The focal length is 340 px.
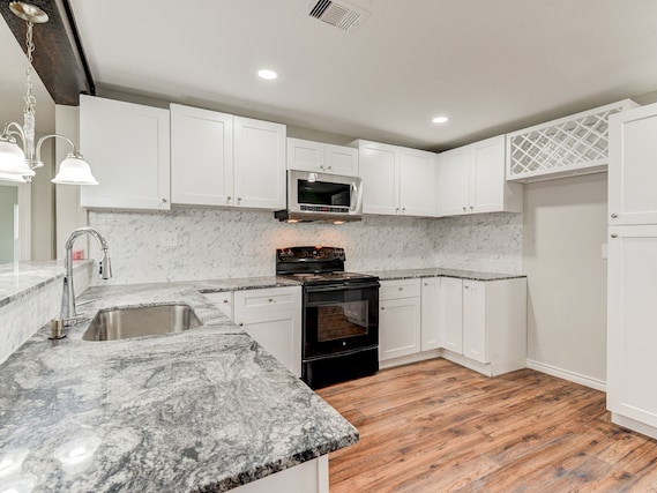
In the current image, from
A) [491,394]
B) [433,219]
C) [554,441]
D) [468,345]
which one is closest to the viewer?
[554,441]

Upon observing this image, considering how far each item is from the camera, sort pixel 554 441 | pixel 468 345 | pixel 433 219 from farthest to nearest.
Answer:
pixel 433 219, pixel 468 345, pixel 554 441

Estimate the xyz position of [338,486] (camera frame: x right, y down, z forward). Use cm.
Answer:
(5, 125, 180)

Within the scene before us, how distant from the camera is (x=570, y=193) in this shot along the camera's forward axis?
3136 millimetres

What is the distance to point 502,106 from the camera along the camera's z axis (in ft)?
9.64

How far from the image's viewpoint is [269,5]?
1724 millimetres

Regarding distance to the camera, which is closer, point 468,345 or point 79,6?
point 79,6

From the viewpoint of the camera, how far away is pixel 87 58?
2235mm

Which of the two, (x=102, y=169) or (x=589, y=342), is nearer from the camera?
(x=102, y=169)

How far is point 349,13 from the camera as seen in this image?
1758mm

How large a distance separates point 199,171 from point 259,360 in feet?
7.05

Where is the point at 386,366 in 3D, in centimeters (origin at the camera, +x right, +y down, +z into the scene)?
(58, 121, 346)

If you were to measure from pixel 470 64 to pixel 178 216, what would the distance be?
8.43 ft

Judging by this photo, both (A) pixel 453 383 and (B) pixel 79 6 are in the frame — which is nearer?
(B) pixel 79 6

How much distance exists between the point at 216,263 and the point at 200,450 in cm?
272

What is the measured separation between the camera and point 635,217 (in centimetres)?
222

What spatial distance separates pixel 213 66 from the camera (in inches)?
91.7

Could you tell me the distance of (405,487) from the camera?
5.86ft

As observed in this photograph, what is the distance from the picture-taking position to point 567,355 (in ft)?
10.4

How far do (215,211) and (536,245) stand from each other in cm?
316

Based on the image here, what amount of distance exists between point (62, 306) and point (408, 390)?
2.54 meters

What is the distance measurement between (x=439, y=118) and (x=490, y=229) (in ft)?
4.70

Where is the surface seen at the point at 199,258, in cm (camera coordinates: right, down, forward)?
(-117, 10, 312)
